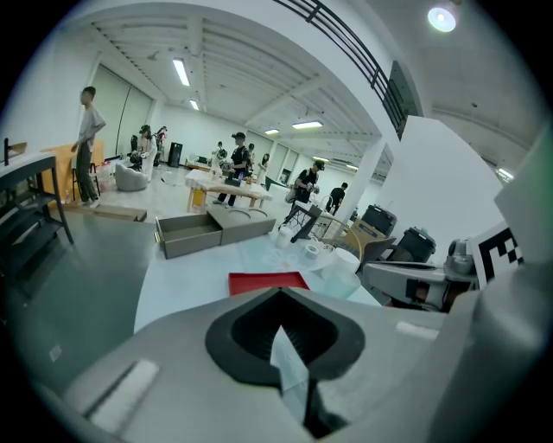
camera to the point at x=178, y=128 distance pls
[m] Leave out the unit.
3.43
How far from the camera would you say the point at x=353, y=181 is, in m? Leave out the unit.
2.25
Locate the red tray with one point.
x=268, y=282
